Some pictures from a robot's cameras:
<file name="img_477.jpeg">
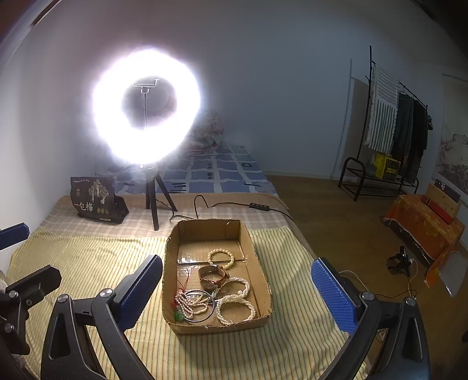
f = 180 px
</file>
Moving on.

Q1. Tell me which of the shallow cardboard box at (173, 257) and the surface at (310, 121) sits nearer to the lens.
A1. the shallow cardboard box at (173, 257)

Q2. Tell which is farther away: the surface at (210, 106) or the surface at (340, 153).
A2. the surface at (340, 153)

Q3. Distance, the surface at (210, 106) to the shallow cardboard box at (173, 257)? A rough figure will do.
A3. 152 cm

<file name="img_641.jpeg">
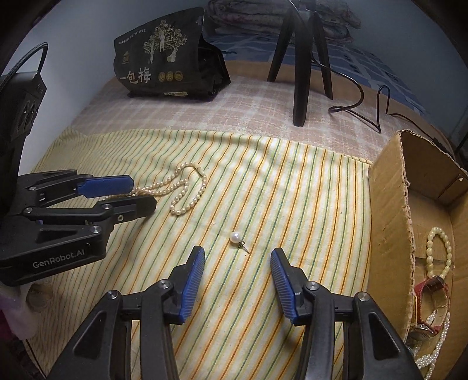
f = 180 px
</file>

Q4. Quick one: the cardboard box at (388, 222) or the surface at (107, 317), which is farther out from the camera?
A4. the cardboard box at (388, 222)

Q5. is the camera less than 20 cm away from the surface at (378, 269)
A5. yes

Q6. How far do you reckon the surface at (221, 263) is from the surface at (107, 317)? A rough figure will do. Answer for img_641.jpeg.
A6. 9 cm

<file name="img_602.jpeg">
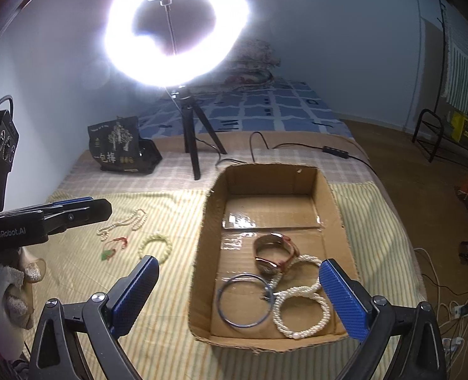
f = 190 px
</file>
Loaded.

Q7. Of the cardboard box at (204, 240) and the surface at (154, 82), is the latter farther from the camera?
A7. yes

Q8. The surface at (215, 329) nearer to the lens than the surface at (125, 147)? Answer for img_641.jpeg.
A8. yes

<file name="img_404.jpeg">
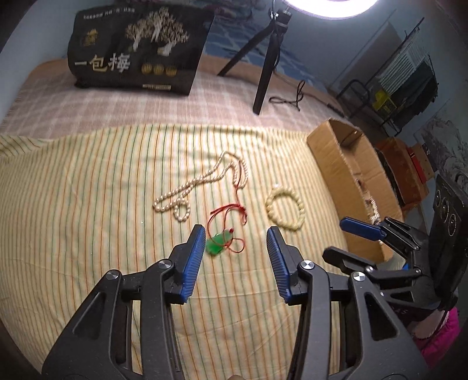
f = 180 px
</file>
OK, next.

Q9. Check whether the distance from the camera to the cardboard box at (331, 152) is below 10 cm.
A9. no

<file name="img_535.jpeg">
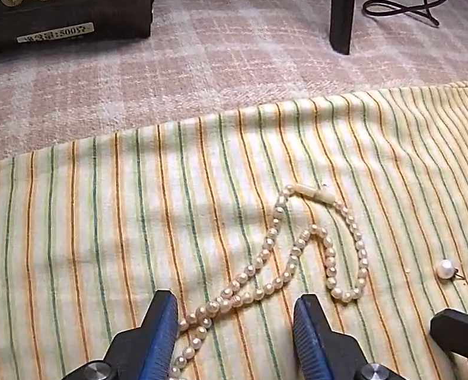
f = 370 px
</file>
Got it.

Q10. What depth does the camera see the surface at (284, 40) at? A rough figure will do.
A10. 21 cm

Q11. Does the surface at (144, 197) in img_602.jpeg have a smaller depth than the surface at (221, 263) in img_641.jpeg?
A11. no

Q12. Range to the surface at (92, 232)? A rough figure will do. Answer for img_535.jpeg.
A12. 13 cm

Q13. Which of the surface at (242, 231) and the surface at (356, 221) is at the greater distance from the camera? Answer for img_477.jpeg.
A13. the surface at (356, 221)

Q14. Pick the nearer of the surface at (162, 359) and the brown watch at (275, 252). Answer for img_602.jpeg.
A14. the surface at (162, 359)

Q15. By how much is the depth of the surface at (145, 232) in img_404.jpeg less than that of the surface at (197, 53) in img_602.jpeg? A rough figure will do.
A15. 13 cm

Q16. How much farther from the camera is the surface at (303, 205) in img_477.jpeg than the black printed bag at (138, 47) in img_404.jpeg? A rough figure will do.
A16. 120 cm

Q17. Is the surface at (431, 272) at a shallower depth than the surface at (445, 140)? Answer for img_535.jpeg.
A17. yes

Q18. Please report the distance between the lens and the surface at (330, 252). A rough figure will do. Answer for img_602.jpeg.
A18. 23 cm

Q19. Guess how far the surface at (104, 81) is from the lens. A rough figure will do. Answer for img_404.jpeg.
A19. 20 cm

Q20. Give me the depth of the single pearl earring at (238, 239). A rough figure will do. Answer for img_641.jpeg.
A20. 13 cm

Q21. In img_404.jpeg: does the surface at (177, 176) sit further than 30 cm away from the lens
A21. no

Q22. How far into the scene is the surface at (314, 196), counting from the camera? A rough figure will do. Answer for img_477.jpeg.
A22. 153 cm

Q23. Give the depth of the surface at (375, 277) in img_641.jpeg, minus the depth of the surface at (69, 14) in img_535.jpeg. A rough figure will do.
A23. -8 cm

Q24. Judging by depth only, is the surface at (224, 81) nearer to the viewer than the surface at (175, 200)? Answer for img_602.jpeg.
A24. no

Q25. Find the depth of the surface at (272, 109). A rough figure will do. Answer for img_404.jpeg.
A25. 33 cm

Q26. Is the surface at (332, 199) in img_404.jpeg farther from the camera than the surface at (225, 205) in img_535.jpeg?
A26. yes

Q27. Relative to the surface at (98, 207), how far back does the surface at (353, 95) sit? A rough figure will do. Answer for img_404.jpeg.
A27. 163 cm

